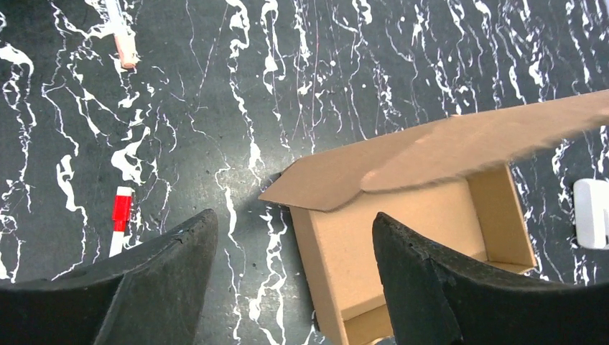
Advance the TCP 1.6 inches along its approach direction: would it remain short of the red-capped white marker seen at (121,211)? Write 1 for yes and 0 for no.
1

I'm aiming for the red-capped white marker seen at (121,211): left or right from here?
left

